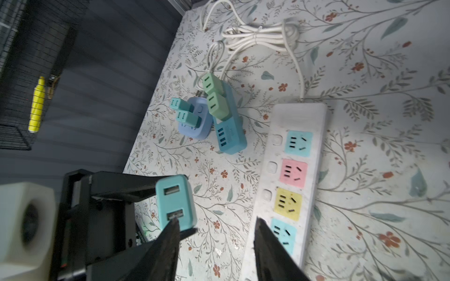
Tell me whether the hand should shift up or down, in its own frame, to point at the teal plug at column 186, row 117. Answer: In the gripper's frame, pointing straight at the teal plug at column 186, row 117 requires the gripper to move down.
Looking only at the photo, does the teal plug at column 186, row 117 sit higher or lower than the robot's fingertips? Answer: In the photo, the teal plug at column 186, row 117 appears higher than the robot's fingertips.
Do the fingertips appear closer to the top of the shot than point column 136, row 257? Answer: Yes.
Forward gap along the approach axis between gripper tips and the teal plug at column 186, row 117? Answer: The approach-axis offset between the TCP and the teal plug at column 186, row 117 is 26.4 centimeters.
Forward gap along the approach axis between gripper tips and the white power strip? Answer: The approach-axis offset between the TCP and the white power strip is 11.3 centimeters.
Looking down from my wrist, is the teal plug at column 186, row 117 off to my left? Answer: yes
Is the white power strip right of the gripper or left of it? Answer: Compared with the jaws, the white power strip is off to the right.
